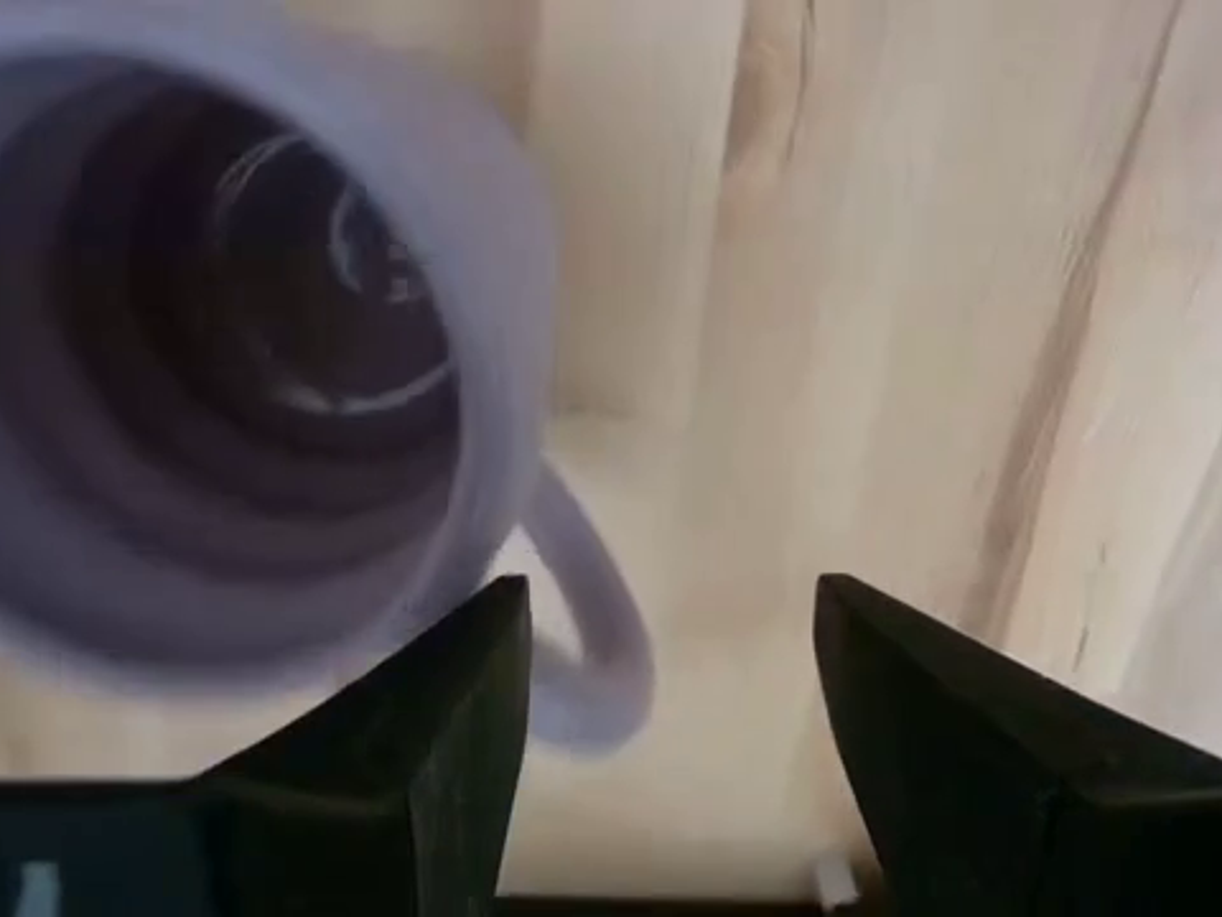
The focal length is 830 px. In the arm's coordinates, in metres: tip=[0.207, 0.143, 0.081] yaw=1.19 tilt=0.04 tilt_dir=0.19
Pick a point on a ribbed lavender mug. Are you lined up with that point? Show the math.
Ribbed lavender mug: pixel (179, 238)
Spot straight below the gripper: (641, 376)
Error right in the image: about -0.096 m
Error up in the image: about 0.037 m
Image right, in the arm's axes = (cos(yaw), sin(yaw)) = (cos(1.19), sin(1.19)) = (0.372, 0.928)
Image up, in the arm's axes = (-sin(yaw), cos(yaw)) = (-0.928, 0.372)
Move = error right * image right + error up * image up = -0.096 * (0.372, 0.928) + 0.037 * (-0.928, 0.372) = (-0.070, -0.075) m
Target = tip + move = (0.207, 0.143) + (-0.070, -0.075) = (0.137, 0.068) m
Distance to move = sqrt((-0.070)^2 + (-0.075)^2) = 0.103 m
Lined up (within 0.02 m)? 0.103 >= 0.02, so no
